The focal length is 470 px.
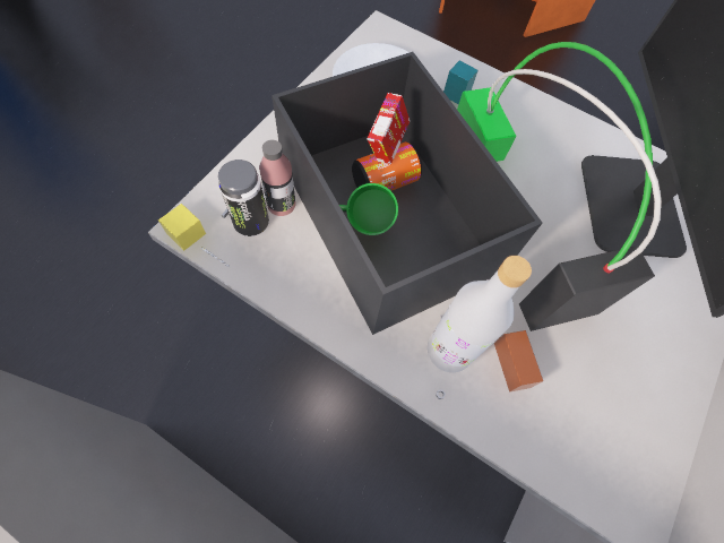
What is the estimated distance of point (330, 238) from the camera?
0.759 m

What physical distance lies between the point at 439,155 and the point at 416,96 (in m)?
0.112

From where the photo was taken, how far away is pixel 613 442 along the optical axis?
70.8 centimetres

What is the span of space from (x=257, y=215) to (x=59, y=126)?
1353mm

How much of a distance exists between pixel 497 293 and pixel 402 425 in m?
0.882

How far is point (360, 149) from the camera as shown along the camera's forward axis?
91.8cm

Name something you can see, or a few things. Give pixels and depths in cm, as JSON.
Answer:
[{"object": "bottle", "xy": [477, 317], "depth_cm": 55.7}, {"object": "jar", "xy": [243, 197], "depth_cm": 71.3}, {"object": "block", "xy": [518, 361], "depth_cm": 70.0}]

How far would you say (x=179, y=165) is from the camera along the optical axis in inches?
64.19

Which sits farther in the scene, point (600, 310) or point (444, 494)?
point (444, 494)

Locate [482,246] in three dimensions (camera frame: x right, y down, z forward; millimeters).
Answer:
(167, -35, 646)

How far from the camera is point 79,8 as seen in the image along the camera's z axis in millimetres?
1941

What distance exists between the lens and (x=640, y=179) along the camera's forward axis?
0.920 meters

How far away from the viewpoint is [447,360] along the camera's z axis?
0.693m

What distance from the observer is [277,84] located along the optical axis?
1.824m

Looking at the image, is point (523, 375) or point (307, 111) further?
point (307, 111)

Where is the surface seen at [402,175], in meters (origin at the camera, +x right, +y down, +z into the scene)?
(0.071, -0.170, 0.829)

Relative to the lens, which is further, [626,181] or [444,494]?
[444,494]

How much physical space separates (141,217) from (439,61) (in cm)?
106.2
